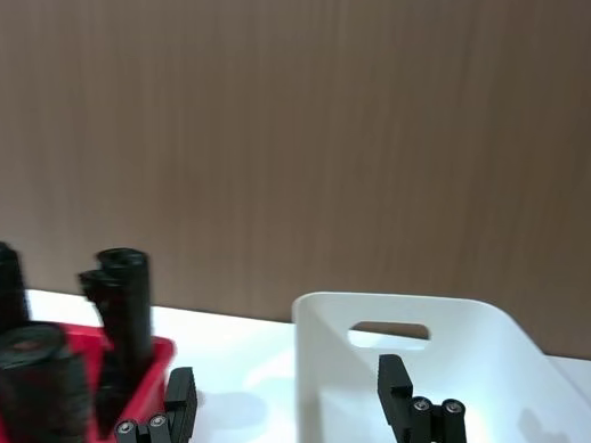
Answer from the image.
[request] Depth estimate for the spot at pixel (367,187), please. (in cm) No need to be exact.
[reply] 50 centimeters
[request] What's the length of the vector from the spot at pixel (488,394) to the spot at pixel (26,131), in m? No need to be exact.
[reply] 0.58 meters
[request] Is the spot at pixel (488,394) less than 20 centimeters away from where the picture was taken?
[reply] No
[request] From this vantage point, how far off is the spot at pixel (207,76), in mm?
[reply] 483 millimeters
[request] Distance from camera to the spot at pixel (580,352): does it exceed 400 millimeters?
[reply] Yes
